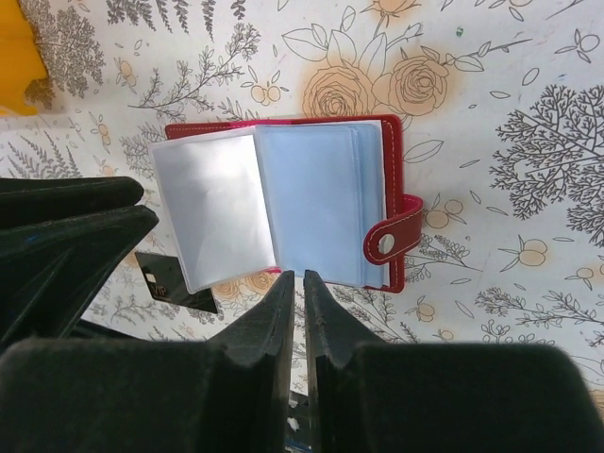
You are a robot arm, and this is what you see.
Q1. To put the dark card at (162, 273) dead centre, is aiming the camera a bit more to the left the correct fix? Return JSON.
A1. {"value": "yes"}

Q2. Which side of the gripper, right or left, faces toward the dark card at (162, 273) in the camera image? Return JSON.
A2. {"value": "left"}

